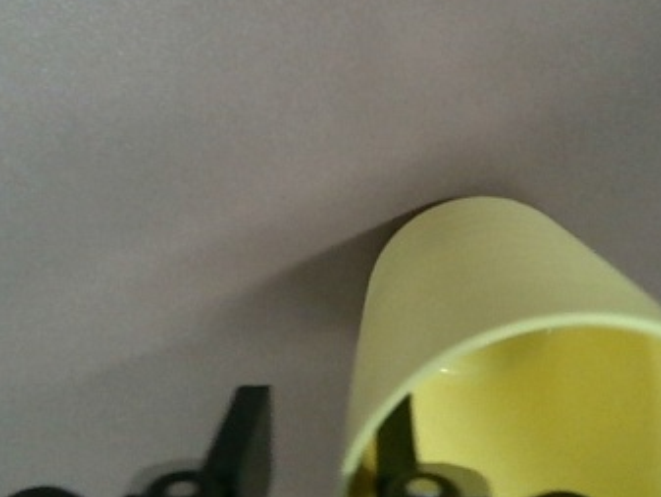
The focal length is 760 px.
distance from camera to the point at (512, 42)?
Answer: ~17.9 centimetres.
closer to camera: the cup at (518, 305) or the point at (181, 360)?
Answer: The cup at (518, 305).
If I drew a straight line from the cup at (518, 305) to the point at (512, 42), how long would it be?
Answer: ~8.4 centimetres.
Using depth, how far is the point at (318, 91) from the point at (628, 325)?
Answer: ~9.9 centimetres.
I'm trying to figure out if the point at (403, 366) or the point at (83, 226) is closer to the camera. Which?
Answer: The point at (403, 366).
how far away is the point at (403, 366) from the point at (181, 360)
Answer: ~10.5 centimetres.
